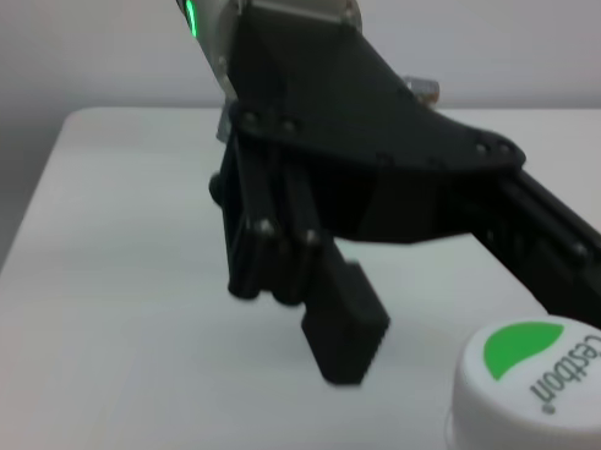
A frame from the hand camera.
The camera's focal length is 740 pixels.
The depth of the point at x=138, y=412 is 40.8 centimeters.
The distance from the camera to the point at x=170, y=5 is 68.1 centimeters.
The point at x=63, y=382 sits 42.6 centimeters from the camera.
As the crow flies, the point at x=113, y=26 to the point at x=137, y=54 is 3.3 centimeters.
